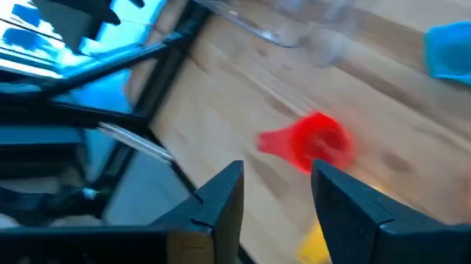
For the red cup near x=317, y=139 to line up with the gripper, a person would need to move it in this view to the left.
The cyan cup near x=467, y=50, as compared with the red cup near x=317, y=139, is found further to the right in the image.
Considering only the image's vertical axis, the way the cyan cup near x=467, y=50 lies from the red cup near x=317, y=139 is up.
